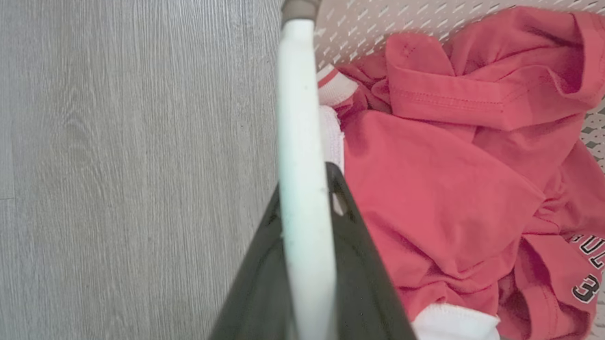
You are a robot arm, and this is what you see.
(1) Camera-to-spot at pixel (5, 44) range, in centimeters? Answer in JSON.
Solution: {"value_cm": 38.9}
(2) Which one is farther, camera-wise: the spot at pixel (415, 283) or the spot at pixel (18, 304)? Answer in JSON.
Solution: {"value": "spot at pixel (18, 304)"}
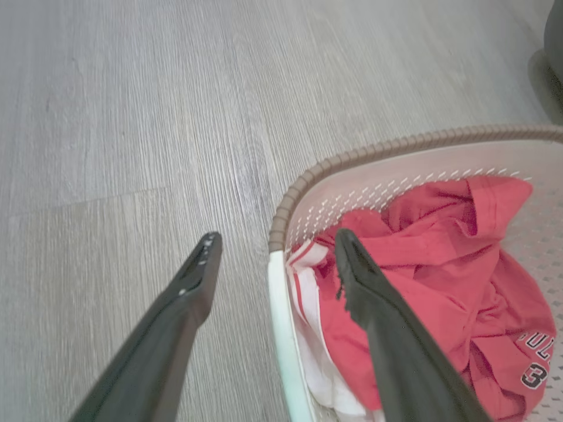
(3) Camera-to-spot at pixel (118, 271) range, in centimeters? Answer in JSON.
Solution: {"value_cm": 31.0}
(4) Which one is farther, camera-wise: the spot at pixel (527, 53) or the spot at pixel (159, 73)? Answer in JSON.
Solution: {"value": "spot at pixel (527, 53)"}
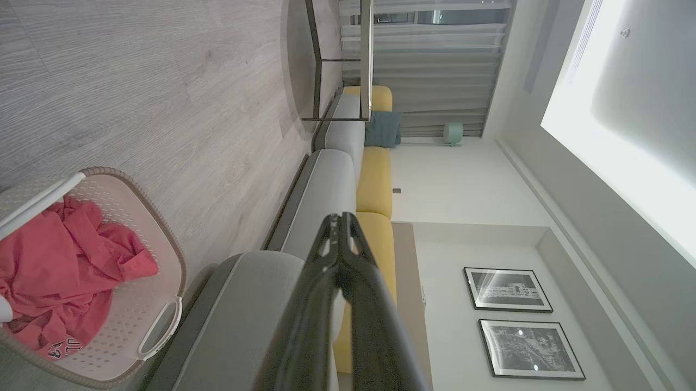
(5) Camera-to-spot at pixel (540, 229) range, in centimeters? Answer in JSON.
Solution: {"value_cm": 260.1}
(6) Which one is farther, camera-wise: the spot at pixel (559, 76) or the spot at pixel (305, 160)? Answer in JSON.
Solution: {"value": "spot at pixel (559, 76)"}
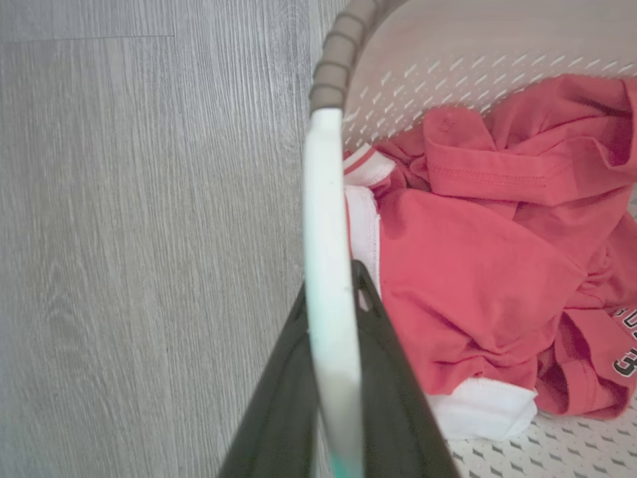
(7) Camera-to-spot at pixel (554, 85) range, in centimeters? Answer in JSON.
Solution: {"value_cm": 16.4}
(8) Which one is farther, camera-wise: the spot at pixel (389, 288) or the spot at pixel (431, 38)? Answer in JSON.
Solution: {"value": "spot at pixel (389, 288)"}
